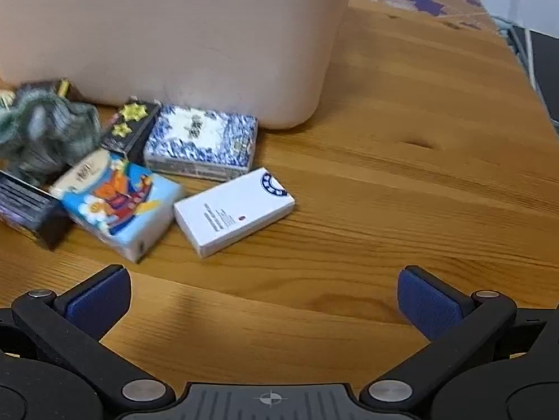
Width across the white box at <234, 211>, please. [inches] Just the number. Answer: 1.3
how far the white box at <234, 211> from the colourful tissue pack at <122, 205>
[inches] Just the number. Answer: 2.4
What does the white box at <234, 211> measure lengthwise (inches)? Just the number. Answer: 2.4
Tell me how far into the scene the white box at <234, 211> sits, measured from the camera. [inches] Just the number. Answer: 8.8
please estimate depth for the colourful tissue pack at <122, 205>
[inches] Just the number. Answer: 8.2
